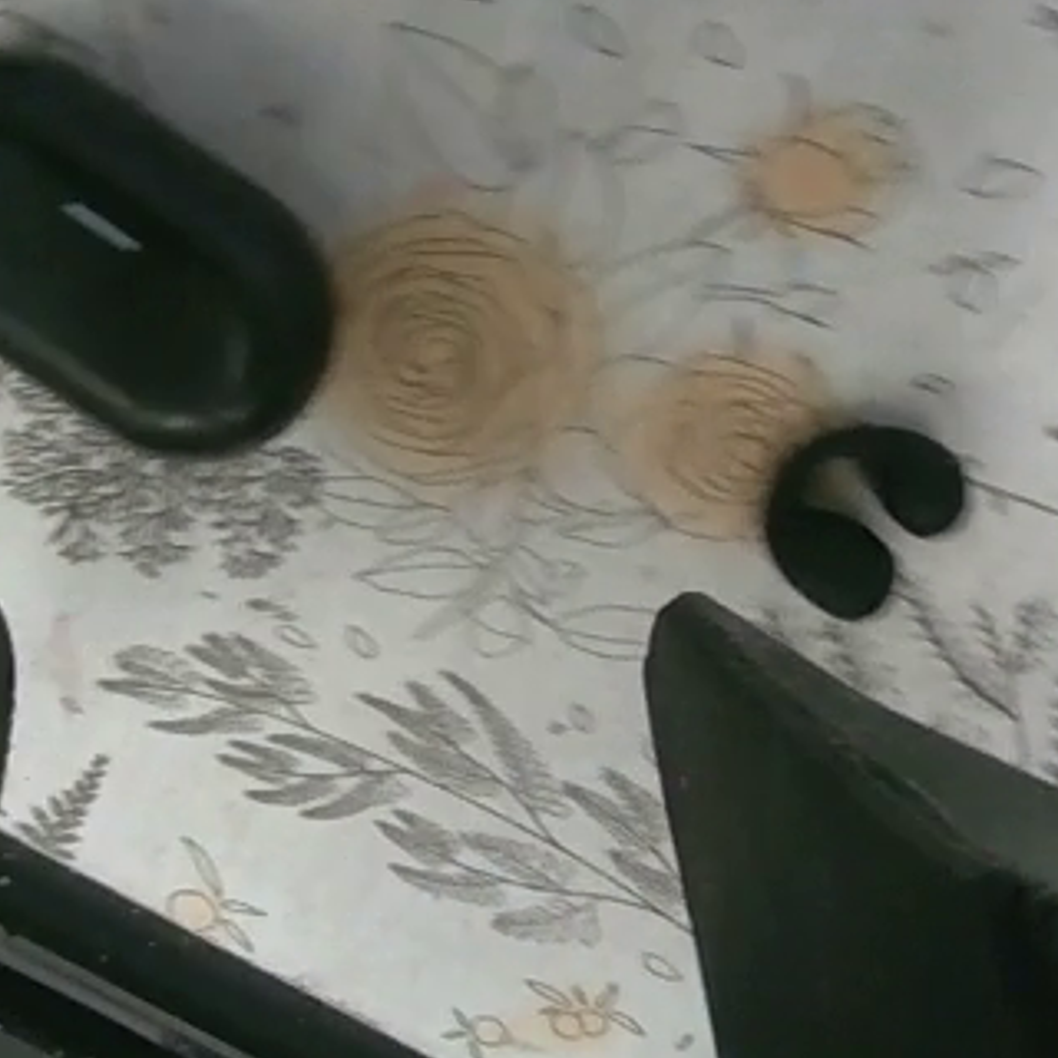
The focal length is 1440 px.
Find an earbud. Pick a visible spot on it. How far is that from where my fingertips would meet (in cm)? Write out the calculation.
Where the fingertips would meet: pixel (326, 628), depth ~ 14.9 cm
Earbud: pixel (831, 553), depth ~ 19.1 cm
Ahead = object depth - fingertip depth = 19.1 - 14.9 = 4.2 cm
Right of the fingertips ~ 6.7 cm
Down from the fingertips ~ -0.5 cm
Total distance = sqrt(ahead**2 + right**2 + down**2) = sqrt(4.2**2 + 6.7**2 + (-0.5)**2) = 7.9 cm
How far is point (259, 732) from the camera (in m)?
0.22
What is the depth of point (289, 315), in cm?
18.4
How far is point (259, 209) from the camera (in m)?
0.18
